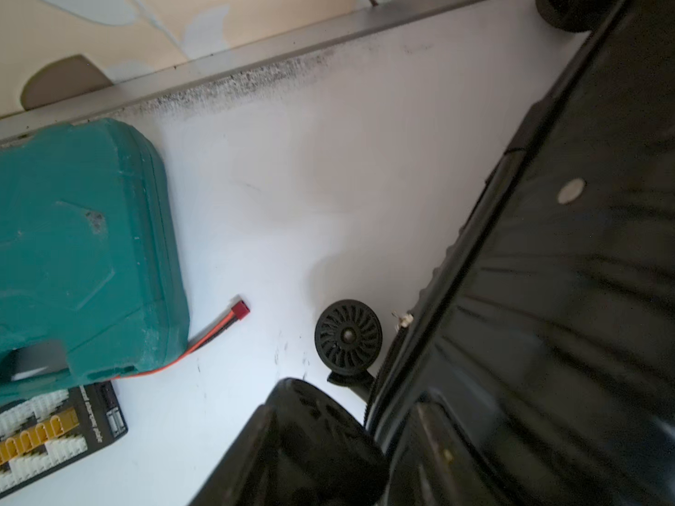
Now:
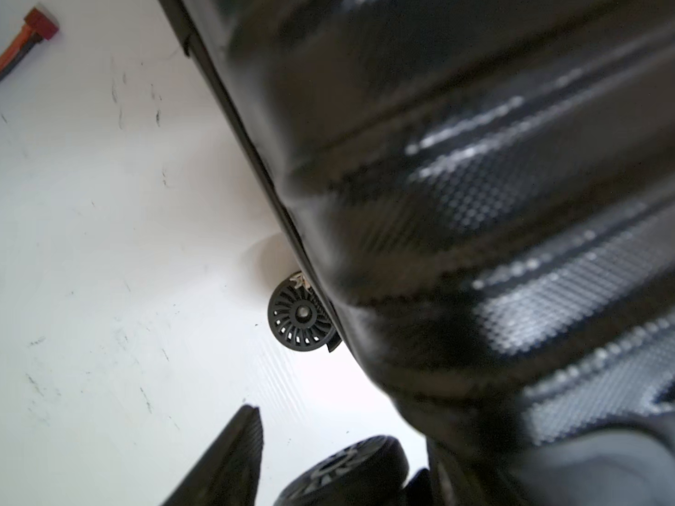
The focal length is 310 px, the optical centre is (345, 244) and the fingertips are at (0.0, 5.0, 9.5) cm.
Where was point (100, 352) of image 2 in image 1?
out of view
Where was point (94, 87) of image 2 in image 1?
[262, 350]
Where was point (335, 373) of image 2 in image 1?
out of view
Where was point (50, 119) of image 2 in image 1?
[228, 373]
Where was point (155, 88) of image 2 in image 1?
[306, 356]
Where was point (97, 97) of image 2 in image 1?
[263, 357]
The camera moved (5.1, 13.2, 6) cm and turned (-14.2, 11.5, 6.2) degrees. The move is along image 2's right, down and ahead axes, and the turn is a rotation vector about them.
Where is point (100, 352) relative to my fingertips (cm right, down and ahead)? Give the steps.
Match in image 1: out of view, so can't triangulate
Estimated depth ≈ 24.2 cm
Right of the camera ≈ -19.2 cm
Down from the camera ≈ 7.9 cm
From the fingertips = (right, down, depth) − fingertips = (-19.2, 7.9, 24.2) − (0.0, 5.0, 9.5) = (-19.2, 2.9, 14.7) cm
Between the fingers? no
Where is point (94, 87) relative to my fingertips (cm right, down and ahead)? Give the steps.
Match in image 1: (262, 350)
Lens distortion: small, but non-square pixels can throw off triangulation
Estimated depth ≈ 21.2 cm
Right of the camera ≈ -17.2 cm
Down from the camera ≈ -10.1 cm
From the fingertips = (right, down, depth) − fingertips = (-17.2, -10.1, 21.2) − (0.0, 5.0, 9.5) = (-17.2, -15.1, 11.7) cm
Between the fingers? no
